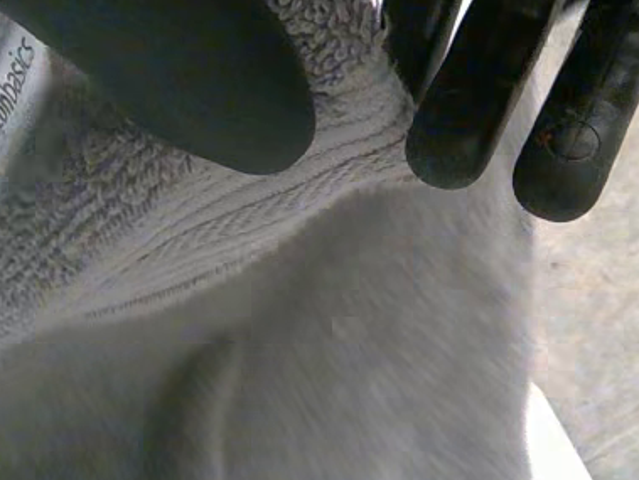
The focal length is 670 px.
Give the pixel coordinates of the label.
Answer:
(14, 88)

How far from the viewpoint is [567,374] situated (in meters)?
0.772

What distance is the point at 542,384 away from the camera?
792 millimetres

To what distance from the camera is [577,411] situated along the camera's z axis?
0.751 meters

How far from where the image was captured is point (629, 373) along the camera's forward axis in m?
0.721

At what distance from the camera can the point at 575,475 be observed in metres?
0.690

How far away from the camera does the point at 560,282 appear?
811 mm

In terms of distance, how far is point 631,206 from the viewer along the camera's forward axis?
2.532 ft
